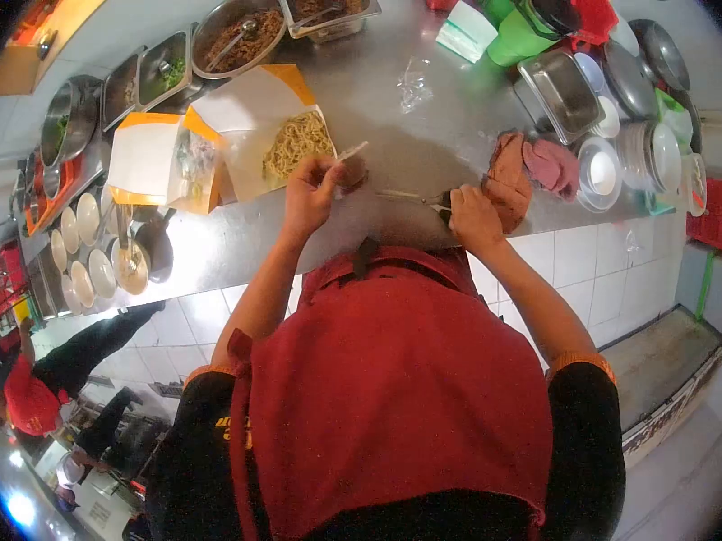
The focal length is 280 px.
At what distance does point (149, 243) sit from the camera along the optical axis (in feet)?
1.871

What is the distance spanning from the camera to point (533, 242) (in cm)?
143.1

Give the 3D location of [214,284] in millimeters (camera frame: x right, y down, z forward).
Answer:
(-355, 33, 607)

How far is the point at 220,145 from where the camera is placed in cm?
43.1

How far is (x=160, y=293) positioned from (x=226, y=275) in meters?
0.256

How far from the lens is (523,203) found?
0.481m

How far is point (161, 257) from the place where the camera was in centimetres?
59.2

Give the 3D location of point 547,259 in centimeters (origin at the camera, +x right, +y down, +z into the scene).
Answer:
(113.2, -6.9, 141.8)

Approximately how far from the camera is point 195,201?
0.524 metres

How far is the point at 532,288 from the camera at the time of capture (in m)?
0.371

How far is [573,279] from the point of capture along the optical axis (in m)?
1.433

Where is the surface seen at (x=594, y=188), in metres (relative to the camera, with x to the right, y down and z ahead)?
(0.480, -0.171, 0.404)

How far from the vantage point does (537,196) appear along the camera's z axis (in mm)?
486
